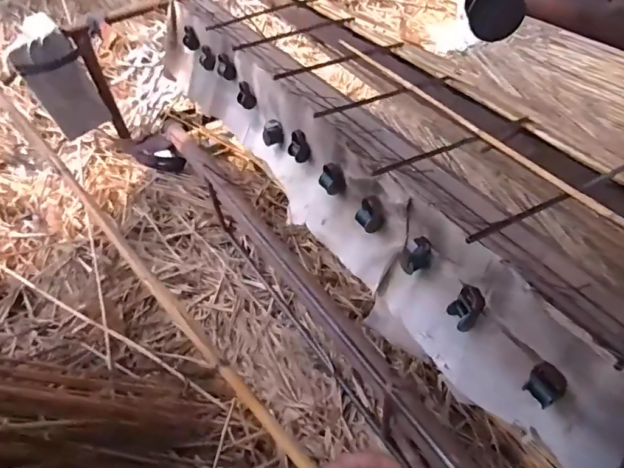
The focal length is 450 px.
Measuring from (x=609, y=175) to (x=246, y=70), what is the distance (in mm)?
1084

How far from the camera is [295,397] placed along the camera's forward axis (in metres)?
1.353

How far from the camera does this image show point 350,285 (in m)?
1.655

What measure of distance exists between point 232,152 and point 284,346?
109.6cm

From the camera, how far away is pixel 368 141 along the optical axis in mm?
927

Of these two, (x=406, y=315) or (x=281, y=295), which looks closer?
(x=406, y=315)

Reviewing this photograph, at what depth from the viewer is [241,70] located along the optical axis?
1.420 meters

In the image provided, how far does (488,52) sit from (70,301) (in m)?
2.440

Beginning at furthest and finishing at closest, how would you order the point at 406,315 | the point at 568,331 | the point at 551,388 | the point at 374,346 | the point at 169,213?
1. the point at 169,213
2. the point at 374,346
3. the point at 406,315
4. the point at 551,388
5. the point at 568,331

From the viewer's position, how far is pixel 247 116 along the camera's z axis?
1.463m

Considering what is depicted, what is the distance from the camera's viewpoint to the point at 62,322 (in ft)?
4.951

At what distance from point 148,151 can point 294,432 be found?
4.174 feet

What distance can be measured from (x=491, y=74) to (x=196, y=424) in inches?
82.18

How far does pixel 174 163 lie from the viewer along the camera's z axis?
191.7 cm

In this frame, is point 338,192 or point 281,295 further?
point 281,295

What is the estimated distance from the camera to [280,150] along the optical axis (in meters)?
1.370

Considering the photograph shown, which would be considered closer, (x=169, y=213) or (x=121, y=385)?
(x=121, y=385)

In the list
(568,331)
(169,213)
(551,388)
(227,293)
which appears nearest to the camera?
(568,331)

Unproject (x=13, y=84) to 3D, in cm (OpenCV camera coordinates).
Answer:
(-151.7, -76.1, 229.7)

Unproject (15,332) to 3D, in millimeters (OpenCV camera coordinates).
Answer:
(-945, 315, 1442)

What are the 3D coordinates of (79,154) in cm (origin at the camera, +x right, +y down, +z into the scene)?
(-96.9, -33.4, 188.9)

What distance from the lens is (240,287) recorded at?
64.48 inches

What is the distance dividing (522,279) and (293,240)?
116.4cm
